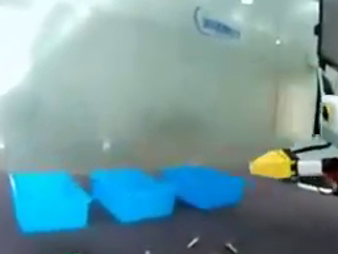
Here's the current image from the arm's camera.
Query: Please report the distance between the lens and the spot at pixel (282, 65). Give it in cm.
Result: Looks like 125.5 cm.
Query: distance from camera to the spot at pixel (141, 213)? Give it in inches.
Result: Approximately 18.4 in.
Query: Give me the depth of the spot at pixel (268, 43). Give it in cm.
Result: Estimated at 118.4 cm.
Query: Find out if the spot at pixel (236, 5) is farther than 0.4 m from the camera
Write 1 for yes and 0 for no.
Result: 1
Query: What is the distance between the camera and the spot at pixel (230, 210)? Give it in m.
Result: The camera is 0.563 m from the spot at pixel (230, 210).
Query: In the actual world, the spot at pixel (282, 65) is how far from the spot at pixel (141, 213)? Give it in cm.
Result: That's roughly 108.7 cm.
